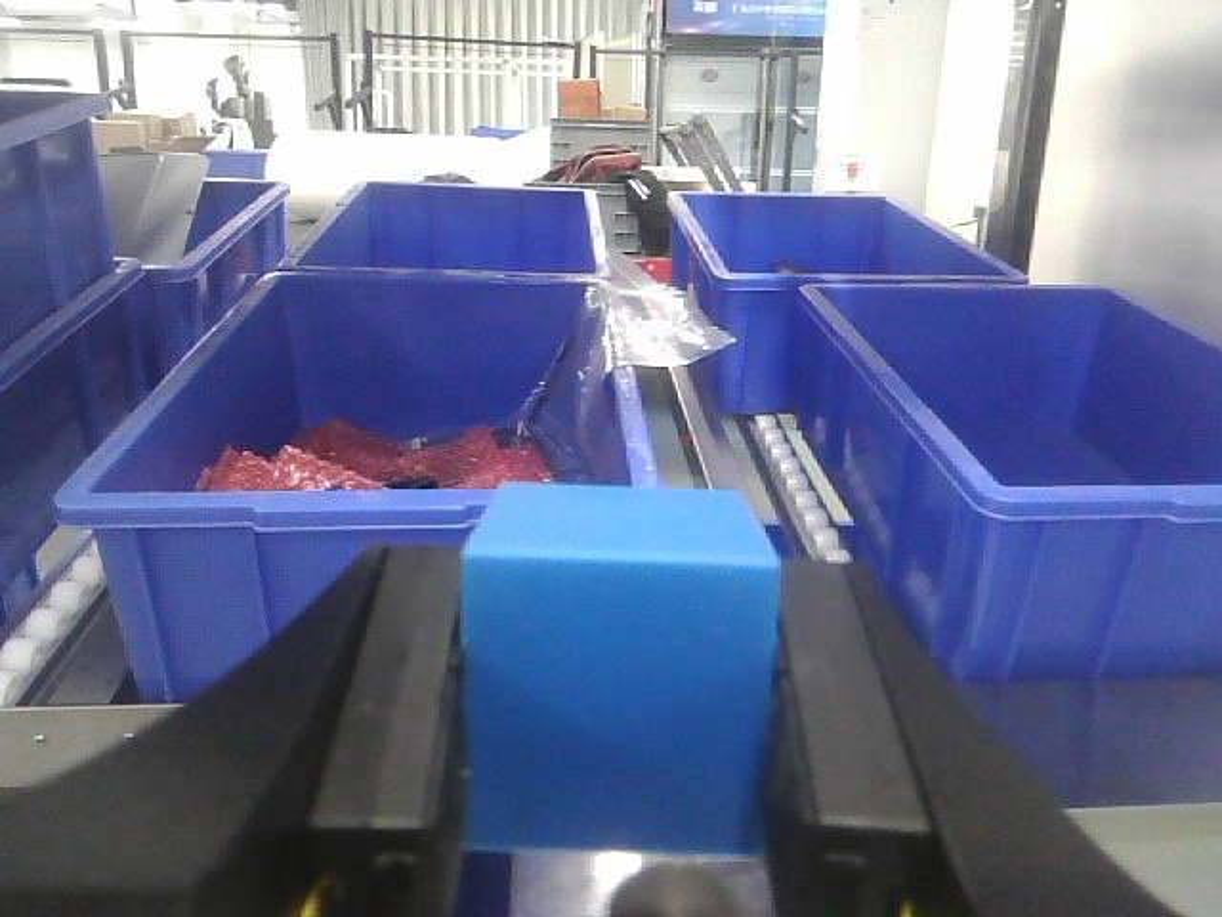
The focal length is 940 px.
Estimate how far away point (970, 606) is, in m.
0.623
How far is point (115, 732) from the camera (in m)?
0.595
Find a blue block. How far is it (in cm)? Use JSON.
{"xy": [621, 686], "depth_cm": 10.0}
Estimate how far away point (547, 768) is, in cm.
10.5
